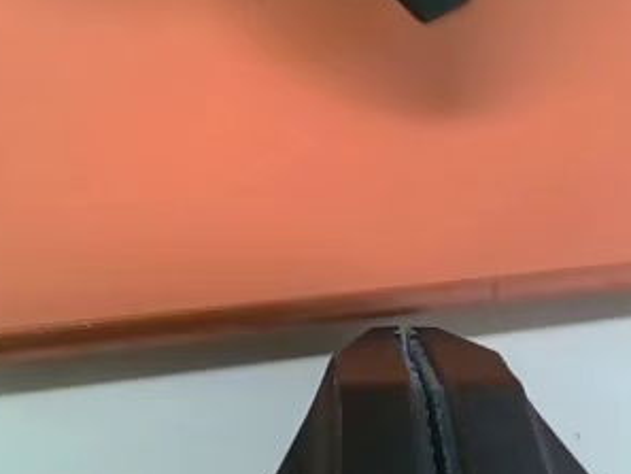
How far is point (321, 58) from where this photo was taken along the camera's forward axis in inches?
3.92

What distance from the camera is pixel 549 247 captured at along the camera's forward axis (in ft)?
0.355

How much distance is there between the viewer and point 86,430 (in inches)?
4.01

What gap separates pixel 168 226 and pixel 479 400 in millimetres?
40

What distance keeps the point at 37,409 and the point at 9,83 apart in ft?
0.126

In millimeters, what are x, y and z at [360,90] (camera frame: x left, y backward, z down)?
(-5, -100, -17)

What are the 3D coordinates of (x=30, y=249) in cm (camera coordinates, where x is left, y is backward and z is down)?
(3.0, -9.0, 0.1)

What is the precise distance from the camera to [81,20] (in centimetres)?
9.4

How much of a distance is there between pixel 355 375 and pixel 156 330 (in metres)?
0.026

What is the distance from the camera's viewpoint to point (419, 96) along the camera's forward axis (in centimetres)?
10.2

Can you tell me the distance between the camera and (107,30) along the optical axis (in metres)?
0.094

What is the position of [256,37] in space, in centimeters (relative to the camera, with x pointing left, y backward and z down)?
(0.7, -9.8, -2.3)

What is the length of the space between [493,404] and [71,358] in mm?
48

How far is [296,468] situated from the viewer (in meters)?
0.070

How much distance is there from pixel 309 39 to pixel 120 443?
54 millimetres

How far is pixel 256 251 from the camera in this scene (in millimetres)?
97

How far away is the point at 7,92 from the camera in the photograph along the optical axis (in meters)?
0.091

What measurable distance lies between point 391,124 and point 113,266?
37 mm
